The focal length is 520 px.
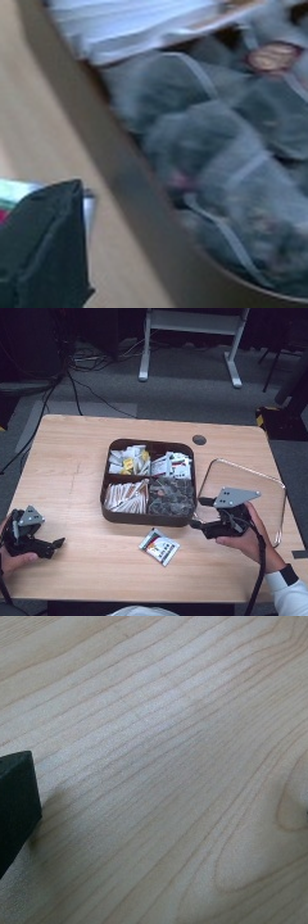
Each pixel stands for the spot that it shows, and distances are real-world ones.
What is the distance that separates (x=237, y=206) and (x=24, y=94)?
0.477 feet

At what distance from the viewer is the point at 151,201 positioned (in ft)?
0.549

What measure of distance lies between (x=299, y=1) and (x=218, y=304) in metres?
0.145

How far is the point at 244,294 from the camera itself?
0.143 meters

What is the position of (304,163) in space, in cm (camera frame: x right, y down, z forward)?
(5.2, 0.3, 17.7)

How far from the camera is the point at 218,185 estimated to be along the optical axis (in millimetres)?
173

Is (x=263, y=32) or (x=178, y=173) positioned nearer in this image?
(x=178, y=173)

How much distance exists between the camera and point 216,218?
162 millimetres

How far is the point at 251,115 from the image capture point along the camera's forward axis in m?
0.189

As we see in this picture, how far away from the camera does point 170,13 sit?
0.224 meters

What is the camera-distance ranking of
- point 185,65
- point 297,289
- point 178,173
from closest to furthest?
point 297,289 → point 178,173 → point 185,65

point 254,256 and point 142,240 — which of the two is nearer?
point 254,256

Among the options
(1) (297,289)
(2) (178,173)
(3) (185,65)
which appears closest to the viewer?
(1) (297,289)

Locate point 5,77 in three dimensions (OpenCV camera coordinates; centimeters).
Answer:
(-7.5, -3.9, 27.6)

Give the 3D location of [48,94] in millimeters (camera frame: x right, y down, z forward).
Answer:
(-52, -30, 269)

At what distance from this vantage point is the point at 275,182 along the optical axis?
0.551 ft

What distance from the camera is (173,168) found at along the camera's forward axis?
0.180m

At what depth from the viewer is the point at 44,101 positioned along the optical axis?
26.6 cm

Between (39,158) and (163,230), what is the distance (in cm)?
9.5

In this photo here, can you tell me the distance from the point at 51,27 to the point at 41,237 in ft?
0.489

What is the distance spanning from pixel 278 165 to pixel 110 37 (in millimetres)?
89

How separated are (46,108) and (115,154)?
0.086m

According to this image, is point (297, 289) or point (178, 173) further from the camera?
point (178, 173)
